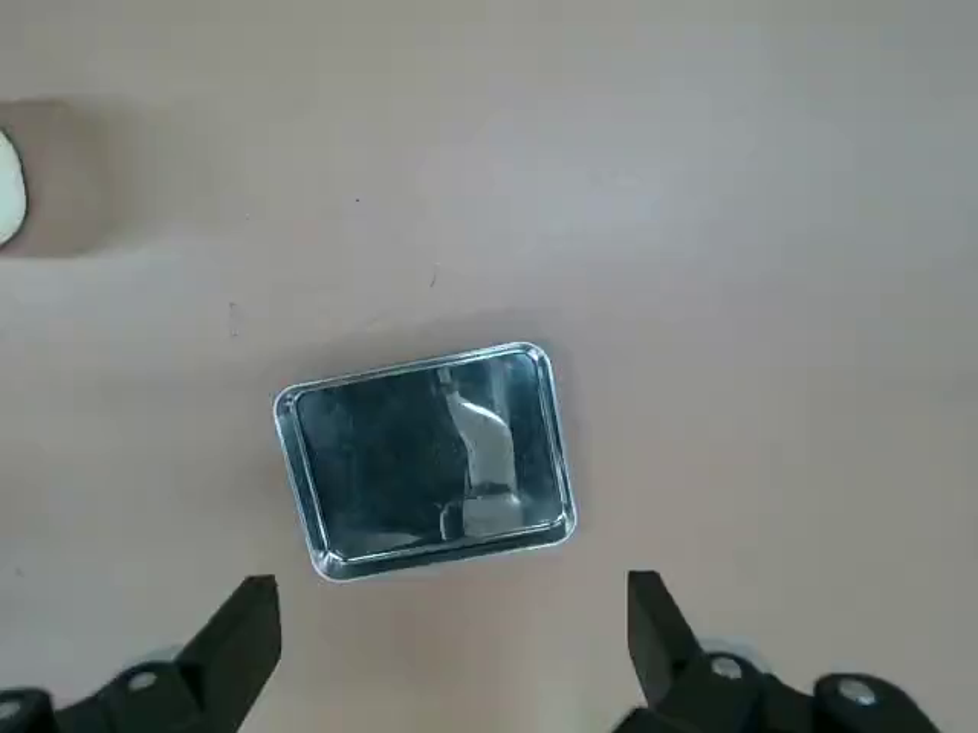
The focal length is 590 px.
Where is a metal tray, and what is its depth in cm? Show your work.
Location: (425, 461)
Opposite edges: (293, 487), (561, 438)
Span in the image = √((561 - 293)² + (487 - 438)²) = 272 px
True span ≈ 26.7 cm
Distance = focal length · true span / span in the image = 590 · 26.7 / 272 = 57.9 cm
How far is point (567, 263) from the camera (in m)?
0.55
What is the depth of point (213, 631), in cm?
11.4
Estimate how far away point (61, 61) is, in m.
0.52
